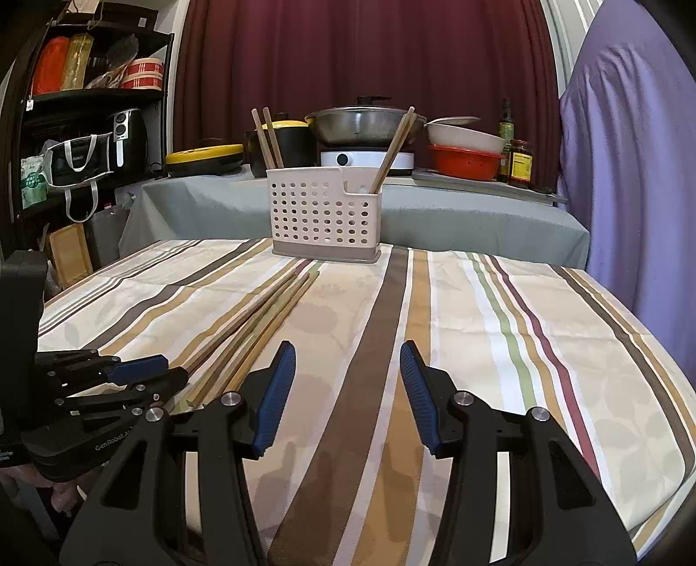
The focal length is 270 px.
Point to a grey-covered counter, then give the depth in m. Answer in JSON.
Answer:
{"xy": [435, 213], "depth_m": 0.512}

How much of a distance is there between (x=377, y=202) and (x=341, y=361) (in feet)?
0.841

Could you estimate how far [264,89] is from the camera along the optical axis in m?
0.936

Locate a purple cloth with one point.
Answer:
[630, 152]

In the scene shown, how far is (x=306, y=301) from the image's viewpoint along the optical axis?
305 mm

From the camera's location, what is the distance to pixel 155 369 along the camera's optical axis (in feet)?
0.516

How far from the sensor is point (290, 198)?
40.7 cm

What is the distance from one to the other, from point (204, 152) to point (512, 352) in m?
0.916

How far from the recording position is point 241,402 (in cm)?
7.3

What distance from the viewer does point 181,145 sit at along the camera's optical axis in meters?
1.029

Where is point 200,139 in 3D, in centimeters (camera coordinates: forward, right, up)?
(106.1, -74.3, 71.0)

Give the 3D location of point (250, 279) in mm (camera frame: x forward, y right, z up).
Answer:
(363, -139, 3)

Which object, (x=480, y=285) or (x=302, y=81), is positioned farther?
(x=302, y=81)

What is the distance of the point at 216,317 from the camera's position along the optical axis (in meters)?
0.268

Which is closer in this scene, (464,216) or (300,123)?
(464,216)

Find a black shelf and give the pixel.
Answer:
(87, 109)

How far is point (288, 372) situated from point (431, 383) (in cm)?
5.9

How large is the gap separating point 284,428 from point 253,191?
0.613 metres

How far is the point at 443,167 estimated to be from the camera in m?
0.613

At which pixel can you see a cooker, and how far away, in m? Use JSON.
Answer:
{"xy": [364, 122], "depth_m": 0.531}

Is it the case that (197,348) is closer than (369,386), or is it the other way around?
(369,386)
